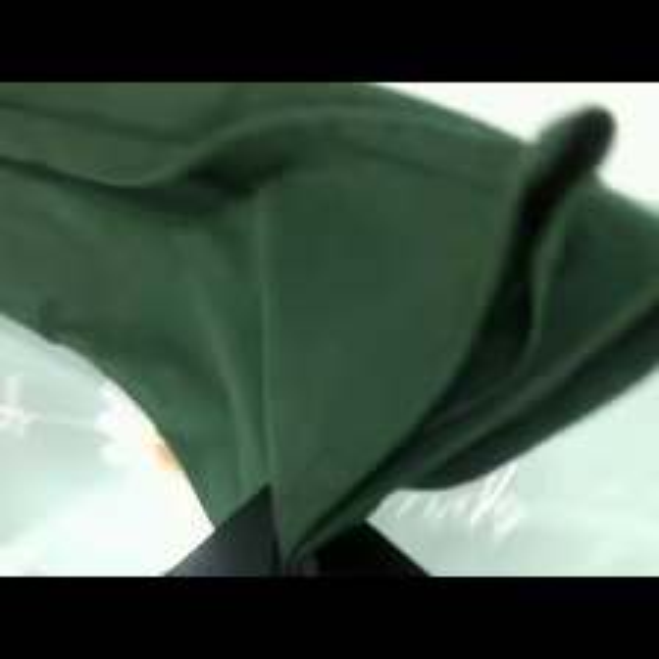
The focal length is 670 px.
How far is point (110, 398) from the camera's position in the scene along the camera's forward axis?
43.0 centimetres

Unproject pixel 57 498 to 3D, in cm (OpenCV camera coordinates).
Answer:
(-16.2, 9.4, 47.9)

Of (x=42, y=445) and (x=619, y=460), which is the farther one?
(x=42, y=445)

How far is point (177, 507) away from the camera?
1.386ft

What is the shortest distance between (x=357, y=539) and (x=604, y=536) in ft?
0.63

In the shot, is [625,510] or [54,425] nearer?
[625,510]

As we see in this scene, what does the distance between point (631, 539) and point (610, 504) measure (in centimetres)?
1.7

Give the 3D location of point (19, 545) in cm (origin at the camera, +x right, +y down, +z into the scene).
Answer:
(-20.2, 13.6, 51.1)

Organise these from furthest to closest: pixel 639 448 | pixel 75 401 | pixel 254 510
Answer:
1. pixel 75 401
2. pixel 639 448
3. pixel 254 510

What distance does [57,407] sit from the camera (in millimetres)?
455

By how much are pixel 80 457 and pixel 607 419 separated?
1.072ft

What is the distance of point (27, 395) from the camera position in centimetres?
46.3

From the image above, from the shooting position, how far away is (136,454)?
1.414 feet

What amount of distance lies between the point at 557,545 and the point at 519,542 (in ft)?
0.05

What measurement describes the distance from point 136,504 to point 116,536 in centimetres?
3.5

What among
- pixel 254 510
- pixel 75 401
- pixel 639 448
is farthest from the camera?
pixel 75 401

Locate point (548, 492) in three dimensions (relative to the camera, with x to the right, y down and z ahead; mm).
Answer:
(117, 56, 300)

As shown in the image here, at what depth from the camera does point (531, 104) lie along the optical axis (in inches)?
10.19

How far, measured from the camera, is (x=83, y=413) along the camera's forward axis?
44.5cm

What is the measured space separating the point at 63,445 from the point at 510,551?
0.977 feet

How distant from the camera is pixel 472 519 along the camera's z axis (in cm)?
32.2

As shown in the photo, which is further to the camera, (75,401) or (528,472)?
(75,401)

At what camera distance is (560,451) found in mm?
293
